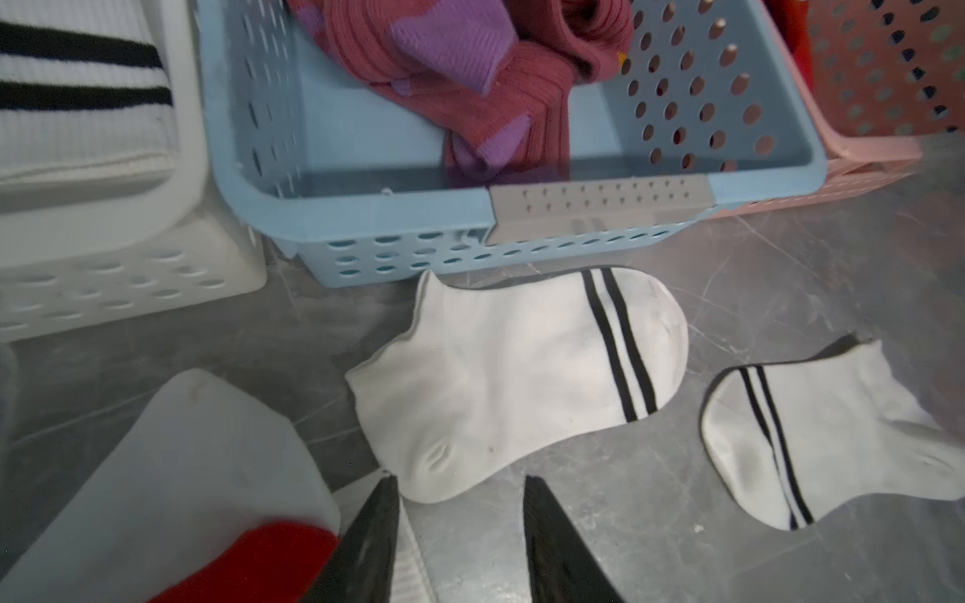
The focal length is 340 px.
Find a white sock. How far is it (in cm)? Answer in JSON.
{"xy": [497, 378], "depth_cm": 16.5}
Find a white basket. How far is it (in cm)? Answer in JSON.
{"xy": [112, 249], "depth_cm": 7.1}
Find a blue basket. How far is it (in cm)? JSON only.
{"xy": [329, 174], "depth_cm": 16.9}
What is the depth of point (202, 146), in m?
0.077
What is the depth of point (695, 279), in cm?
21.6
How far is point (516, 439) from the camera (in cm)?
16.0
